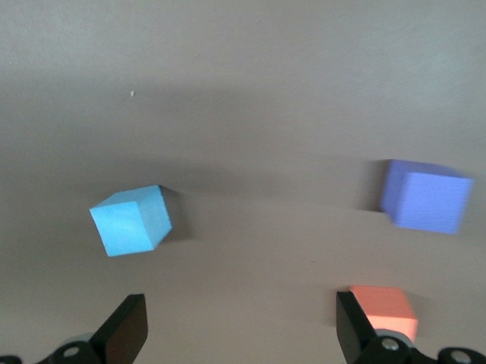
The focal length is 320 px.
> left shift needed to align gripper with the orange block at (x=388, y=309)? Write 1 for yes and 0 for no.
0
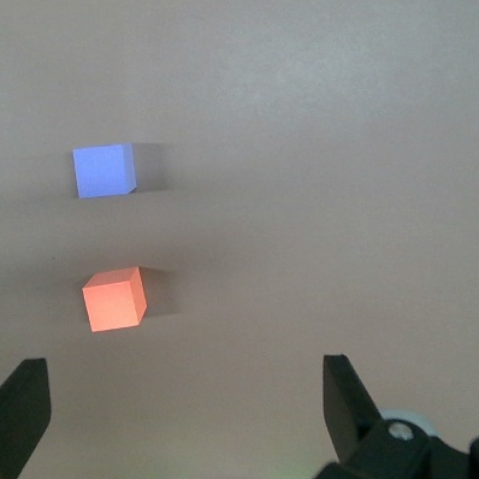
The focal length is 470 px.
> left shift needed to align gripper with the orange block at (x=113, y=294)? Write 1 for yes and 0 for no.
1
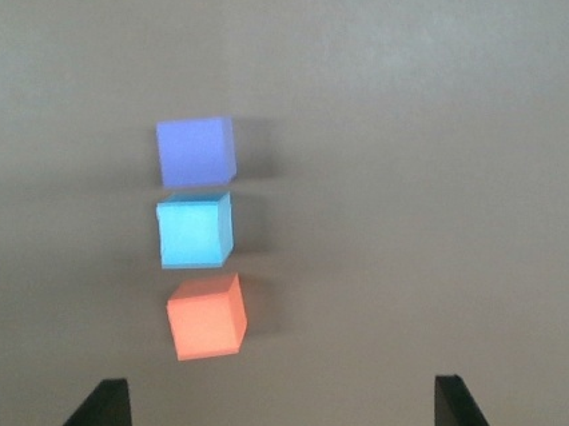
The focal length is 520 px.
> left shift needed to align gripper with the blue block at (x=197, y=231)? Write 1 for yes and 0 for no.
1
